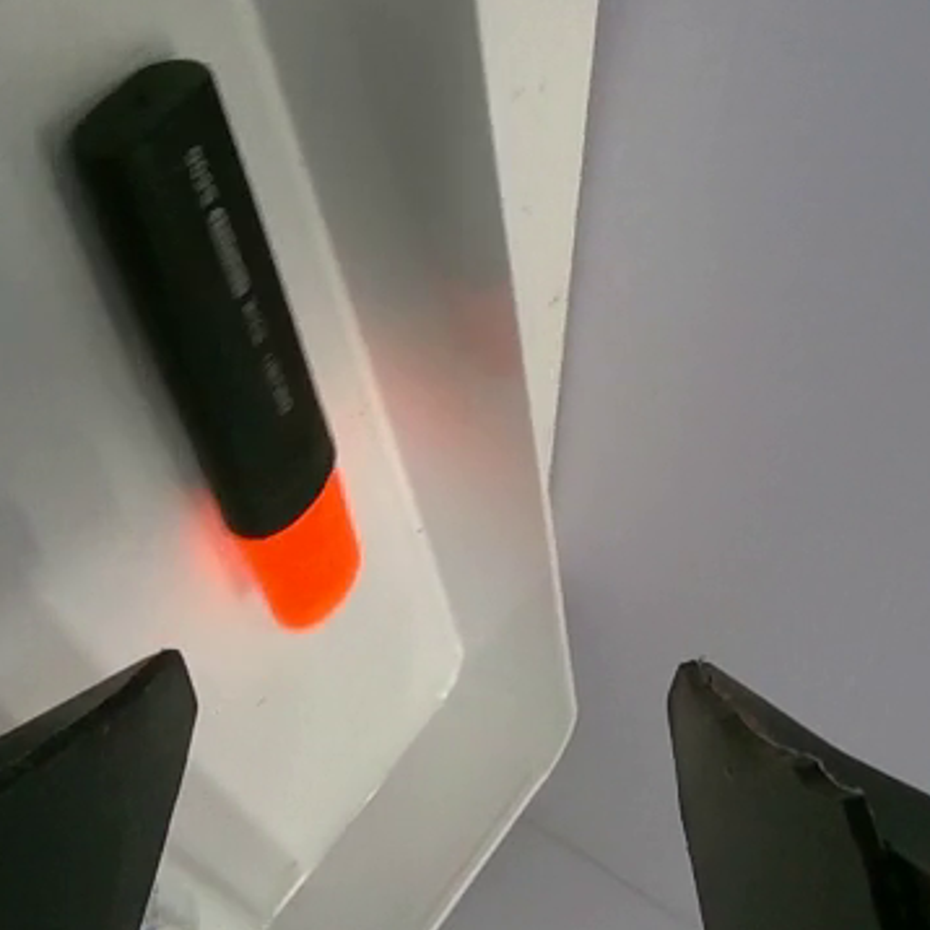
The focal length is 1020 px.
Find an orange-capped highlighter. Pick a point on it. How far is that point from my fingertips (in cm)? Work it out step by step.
Where the fingertips would meet: pixel (428, 679), depth ≈ 14.9 cm
Orange-capped highlighter: pixel (224, 344), depth ≈ 14.6 cm
Forward = object depth - fingertip depth = 14.6 - 14.9 = -0.3 cm
Right of the fingertips ≈ -2.9 cm
Down from the fingertips ≈ -4.8 cm
Straight-line distance = √(forward² + right² + down²) = √((-0.3)² + (-2.9)² + (-4.8)²) = 5.6 cm
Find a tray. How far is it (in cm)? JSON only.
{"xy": [510, 318], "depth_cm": 16.4}
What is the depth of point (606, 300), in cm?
26.8
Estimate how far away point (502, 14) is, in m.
0.188
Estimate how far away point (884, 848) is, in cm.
8.0
